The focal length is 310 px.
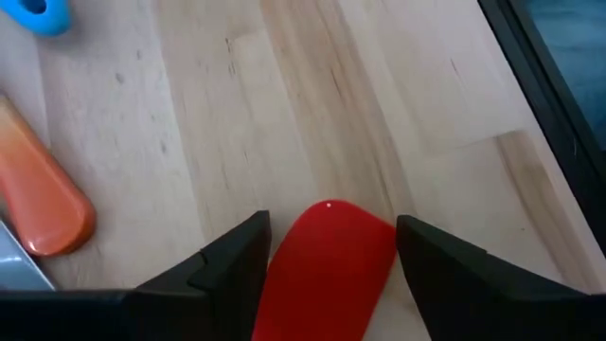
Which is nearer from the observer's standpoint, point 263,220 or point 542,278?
point 542,278

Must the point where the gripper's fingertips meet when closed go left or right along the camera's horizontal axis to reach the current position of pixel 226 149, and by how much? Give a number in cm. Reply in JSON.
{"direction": "left", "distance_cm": 4.0}

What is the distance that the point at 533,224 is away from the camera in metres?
0.113

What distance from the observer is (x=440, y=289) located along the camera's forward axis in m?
0.078

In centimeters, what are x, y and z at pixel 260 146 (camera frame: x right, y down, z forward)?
(-1.7, -1.0, 11.8)

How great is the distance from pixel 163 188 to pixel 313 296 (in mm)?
68

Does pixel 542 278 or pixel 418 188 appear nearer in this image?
pixel 542 278

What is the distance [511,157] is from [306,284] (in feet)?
0.298

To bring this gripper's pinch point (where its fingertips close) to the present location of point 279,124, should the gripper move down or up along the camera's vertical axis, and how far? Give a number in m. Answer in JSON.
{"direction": "up", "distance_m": 0.038}

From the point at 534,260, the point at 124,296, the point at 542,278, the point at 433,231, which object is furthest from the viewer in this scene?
the point at 534,260

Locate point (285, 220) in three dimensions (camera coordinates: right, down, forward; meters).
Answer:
(-0.007, 0.017, 0.113)

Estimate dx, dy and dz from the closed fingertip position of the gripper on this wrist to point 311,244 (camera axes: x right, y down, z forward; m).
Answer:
(-0.008, 0.006, -0.002)

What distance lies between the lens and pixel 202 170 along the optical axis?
0.382ft

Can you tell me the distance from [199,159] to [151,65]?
0.043 metres

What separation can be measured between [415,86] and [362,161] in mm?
37

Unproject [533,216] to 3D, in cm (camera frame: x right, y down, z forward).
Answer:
(8.5, 1.6, 11.4)

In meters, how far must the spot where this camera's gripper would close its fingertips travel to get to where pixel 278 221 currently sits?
0.020

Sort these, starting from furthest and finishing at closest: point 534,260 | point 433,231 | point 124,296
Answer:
1. point 534,260
2. point 433,231
3. point 124,296

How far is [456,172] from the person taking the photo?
116 millimetres

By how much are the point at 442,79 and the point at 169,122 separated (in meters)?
0.109

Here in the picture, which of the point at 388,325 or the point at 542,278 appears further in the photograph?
the point at 388,325

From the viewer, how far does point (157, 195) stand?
11.5 cm

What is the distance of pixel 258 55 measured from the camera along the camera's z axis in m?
0.122

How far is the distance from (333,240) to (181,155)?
6.5cm

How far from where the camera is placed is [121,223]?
0.113m

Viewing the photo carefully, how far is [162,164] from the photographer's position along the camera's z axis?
0.116m

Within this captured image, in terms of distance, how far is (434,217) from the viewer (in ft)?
0.372
